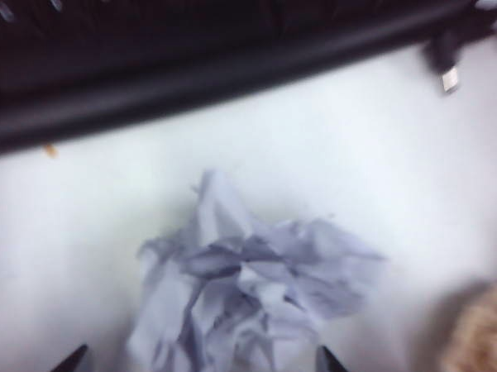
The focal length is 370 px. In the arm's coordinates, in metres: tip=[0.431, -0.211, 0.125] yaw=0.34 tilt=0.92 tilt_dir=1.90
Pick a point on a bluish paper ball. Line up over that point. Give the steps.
Bluish paper ball: at (249, 302)
Where the gripper would land: (206, 351)
Error right in the picture ≈ 0.013 m
Error up in the picture ≈ 0.015 m
Picture right, in the arm's axes = (cos(yaw), sin(yaw)) = (cos(0.34), sin(0.34)) = (0.943, 0.333)
Picture up, in the arm's axes = (-sin(yaw), cos(yaw)) = (-0.333, 0.943)
Move = error right × picture right + error up × picture up = 0.013 × (0.943, 0.333) + 0.015 × (-0.333, 0.943) = (0.007, 0.018) m
Goal = tip + move = (0.431, -0.211) + (0.007, 0.018) = (0.438, -0.193) m
Distance to move = √(0.007² + 0.018²) = 0.019 m
Lined up before moving (within 0.02 m)? 0.019 < 0.02, so yes
